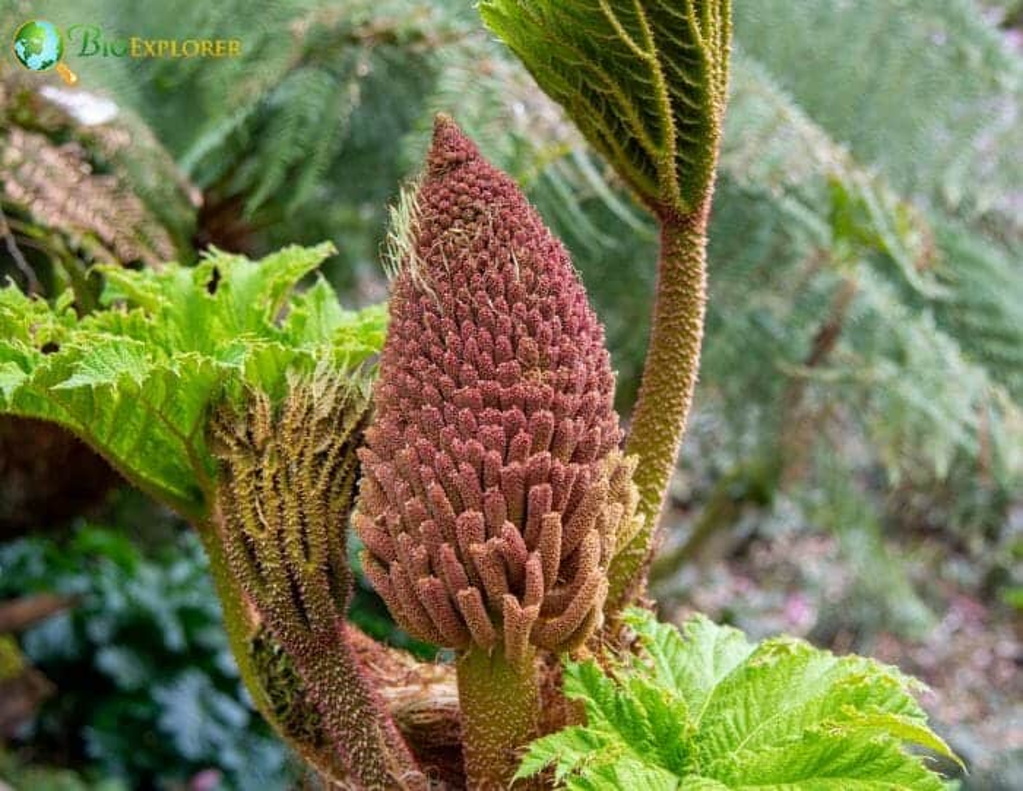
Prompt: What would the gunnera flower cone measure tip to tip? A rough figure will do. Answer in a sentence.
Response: I'd guess 0.40 m.

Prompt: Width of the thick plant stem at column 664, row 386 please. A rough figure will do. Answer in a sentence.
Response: I'd put it at 0.03 m.

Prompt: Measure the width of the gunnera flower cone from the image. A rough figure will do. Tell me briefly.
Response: 0.16 m, roughly.

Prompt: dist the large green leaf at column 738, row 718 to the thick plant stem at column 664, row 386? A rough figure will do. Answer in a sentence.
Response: They're about 0.23 m apart.

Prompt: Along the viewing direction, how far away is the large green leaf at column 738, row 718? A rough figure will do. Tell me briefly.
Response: 1.01 m from the camera.

